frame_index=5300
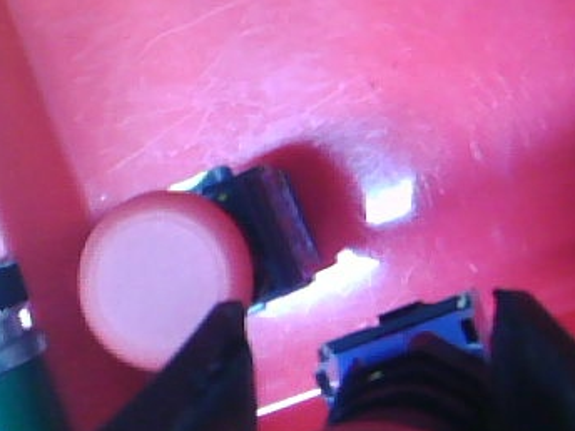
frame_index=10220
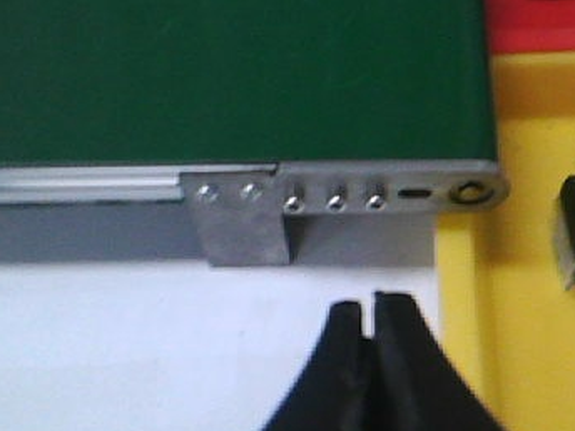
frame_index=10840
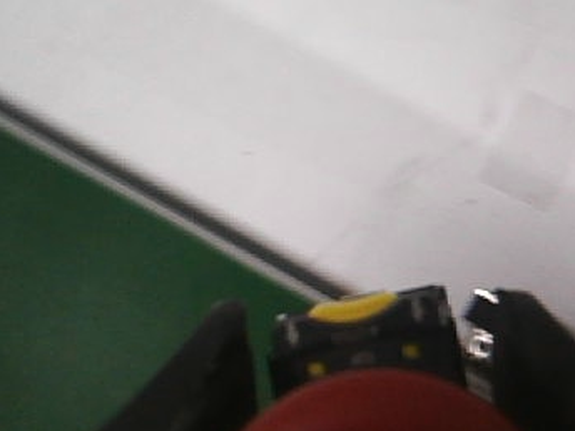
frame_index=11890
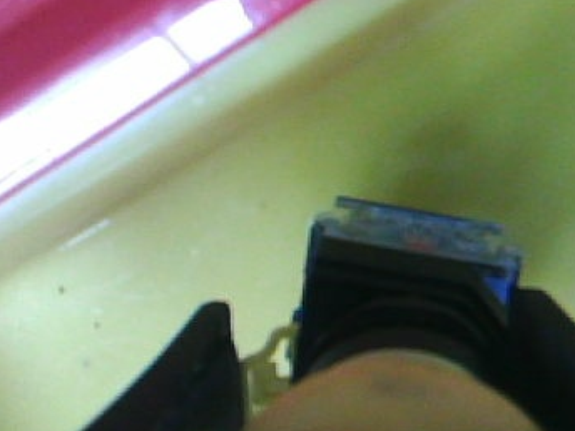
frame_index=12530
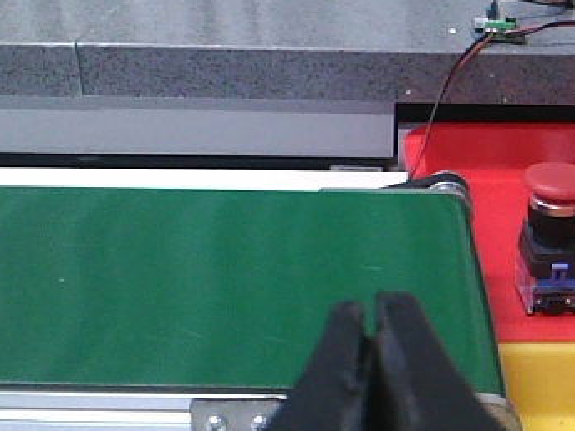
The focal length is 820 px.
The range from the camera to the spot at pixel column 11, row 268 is 375 mm.
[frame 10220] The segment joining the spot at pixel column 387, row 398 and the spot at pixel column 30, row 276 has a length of 287 mm.
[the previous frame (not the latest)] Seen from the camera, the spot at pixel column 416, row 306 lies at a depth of 107 mm.
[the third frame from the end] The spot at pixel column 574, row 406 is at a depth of 82 mm.
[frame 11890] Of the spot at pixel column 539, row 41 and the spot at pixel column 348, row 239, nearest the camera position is the spot at pixel column 348, row 239.
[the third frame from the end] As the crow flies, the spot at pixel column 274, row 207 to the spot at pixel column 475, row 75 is 94 mm.
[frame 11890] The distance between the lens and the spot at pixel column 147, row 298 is 179 mm.
